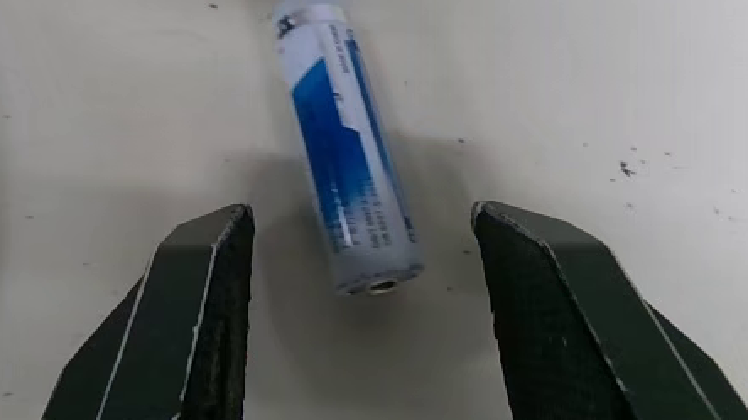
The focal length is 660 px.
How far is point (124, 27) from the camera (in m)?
0.117
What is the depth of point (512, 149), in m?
0.111
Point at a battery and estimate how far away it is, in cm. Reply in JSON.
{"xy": [363, 215], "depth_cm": 10.0}
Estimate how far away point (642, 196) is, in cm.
11.0
